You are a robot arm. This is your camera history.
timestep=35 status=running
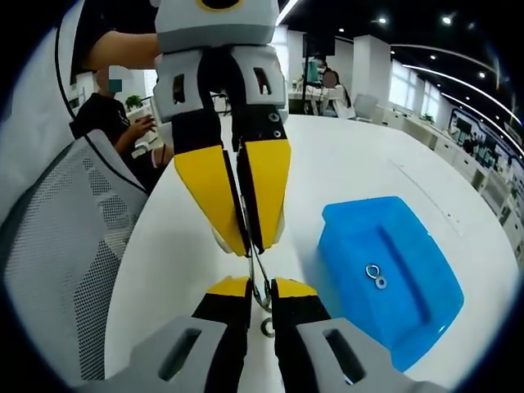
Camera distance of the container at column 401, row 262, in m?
0.154
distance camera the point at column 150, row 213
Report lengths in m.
0.223
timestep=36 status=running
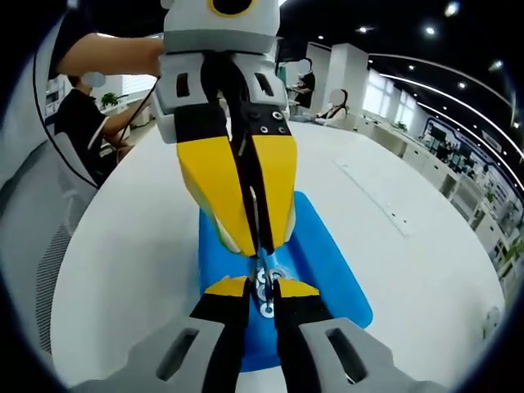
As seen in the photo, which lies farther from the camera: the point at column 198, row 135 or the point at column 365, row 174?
point at column 365, row 174
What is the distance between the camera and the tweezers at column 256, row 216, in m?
0.073
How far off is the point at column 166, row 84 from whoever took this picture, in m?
0.066
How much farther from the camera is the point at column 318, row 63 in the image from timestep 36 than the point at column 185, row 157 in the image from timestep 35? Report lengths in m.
3.265
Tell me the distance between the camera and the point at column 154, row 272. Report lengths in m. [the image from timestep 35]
0.152
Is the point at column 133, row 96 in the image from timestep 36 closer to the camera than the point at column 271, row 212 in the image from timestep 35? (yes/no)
No.
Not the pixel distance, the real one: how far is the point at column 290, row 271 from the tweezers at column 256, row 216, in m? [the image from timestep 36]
0.132
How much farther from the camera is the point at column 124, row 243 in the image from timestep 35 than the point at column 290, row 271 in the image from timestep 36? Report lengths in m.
0.027
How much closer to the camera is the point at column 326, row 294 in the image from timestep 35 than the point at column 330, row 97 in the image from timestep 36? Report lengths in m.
1.898
